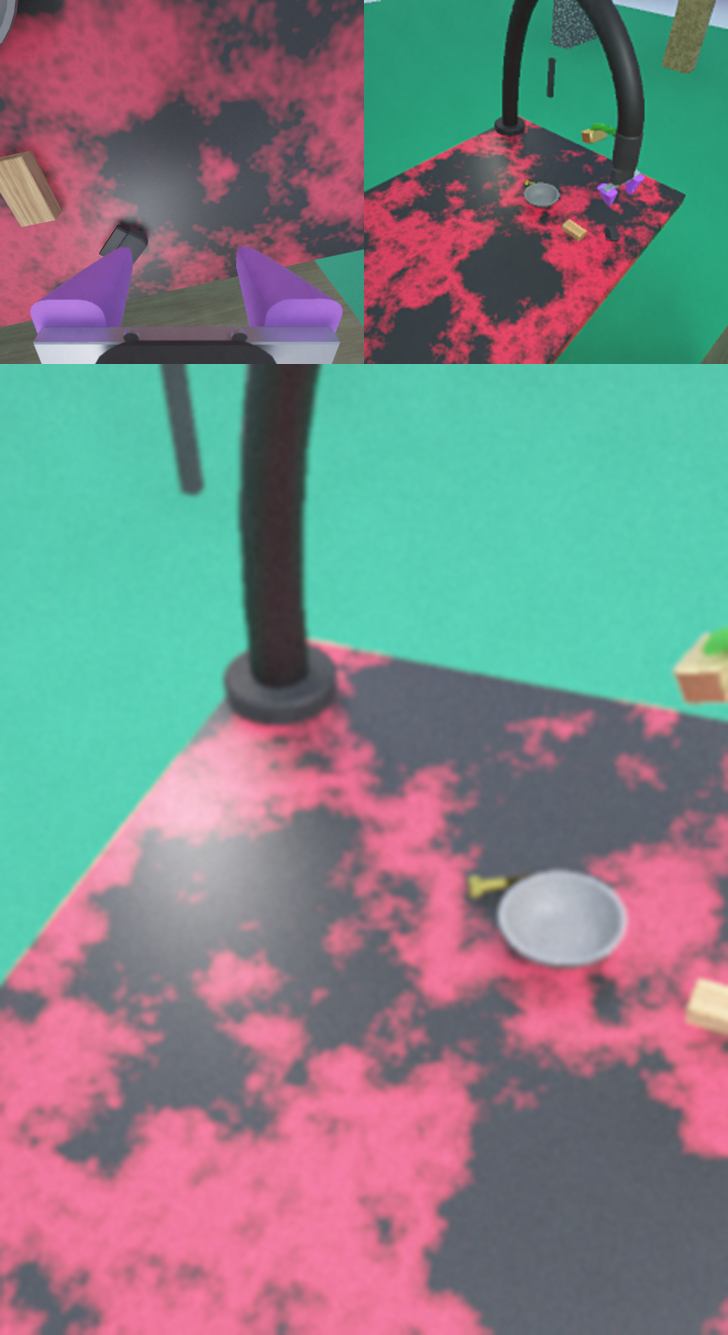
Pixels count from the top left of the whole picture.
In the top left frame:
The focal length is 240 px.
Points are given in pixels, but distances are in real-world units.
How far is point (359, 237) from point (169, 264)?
15.7cm

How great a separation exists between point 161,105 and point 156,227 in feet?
0.297

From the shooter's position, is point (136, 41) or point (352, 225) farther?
point (352, 225)

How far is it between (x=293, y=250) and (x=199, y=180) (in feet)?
0.341

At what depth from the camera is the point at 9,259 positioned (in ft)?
0.626

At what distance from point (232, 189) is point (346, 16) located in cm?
11.6

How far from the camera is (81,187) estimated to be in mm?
166

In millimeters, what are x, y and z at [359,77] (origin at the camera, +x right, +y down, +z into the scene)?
(105, -62, 142)

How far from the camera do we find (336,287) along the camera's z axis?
1.136 m

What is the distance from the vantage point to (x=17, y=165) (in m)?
0.144

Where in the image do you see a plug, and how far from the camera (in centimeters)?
(126,240), 17.5 centimeters

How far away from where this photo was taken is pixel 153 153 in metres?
0.157

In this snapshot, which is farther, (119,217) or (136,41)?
(119,217)

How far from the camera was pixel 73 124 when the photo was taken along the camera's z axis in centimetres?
14.7

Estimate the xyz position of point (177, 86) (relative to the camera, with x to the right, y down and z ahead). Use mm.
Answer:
(-3, -56, 140)

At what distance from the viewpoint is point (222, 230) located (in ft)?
0.611

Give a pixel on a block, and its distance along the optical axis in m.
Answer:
[26,189], 0.151 m

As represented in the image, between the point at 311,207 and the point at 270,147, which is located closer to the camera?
the point at 270,147

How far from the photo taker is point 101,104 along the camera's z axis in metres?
0.143
